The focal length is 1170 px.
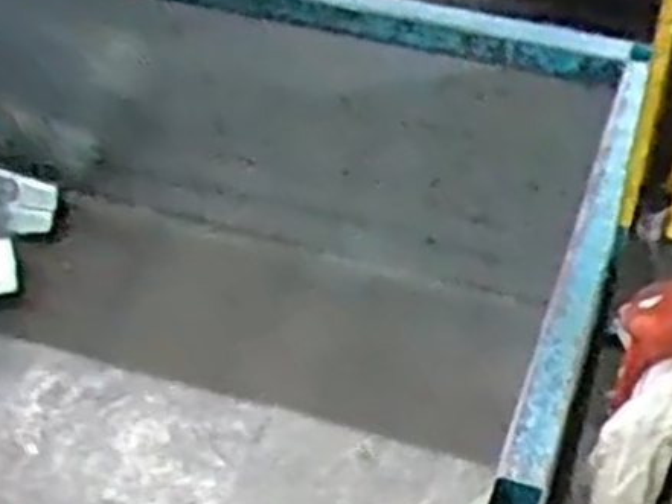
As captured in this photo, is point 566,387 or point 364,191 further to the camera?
point 364,191

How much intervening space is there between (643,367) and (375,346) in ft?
1.833

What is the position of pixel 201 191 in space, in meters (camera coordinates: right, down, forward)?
(-0.168, -0.076, 1.481)

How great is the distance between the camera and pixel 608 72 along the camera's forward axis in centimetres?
126.0

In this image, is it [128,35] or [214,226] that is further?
[214,226]

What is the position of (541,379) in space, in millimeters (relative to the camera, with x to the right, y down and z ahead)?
(155, 96, 867)

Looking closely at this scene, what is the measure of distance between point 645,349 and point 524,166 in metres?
0.522

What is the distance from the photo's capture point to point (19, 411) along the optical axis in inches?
54.74

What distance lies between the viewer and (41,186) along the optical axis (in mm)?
1510

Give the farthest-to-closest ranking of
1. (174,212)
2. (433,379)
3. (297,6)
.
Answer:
(174,212) → (433,379) → (297,6)

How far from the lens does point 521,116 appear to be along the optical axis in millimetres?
1303

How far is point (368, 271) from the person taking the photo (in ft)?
4.849

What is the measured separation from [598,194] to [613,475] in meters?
0.285

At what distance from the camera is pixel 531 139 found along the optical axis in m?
1.316

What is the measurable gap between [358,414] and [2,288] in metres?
0.446

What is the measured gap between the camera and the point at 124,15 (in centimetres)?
129.0

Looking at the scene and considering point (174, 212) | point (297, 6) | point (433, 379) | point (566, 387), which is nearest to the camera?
point (566, 387)

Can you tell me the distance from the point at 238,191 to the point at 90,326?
9.74 inches

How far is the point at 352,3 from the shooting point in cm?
120.9

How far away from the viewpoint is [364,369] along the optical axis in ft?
4.516

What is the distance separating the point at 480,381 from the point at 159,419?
37.3 centimetres

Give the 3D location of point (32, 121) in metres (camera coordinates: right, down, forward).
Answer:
(-0.374, -0.162, 1.477)

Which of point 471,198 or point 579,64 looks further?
point 471,198
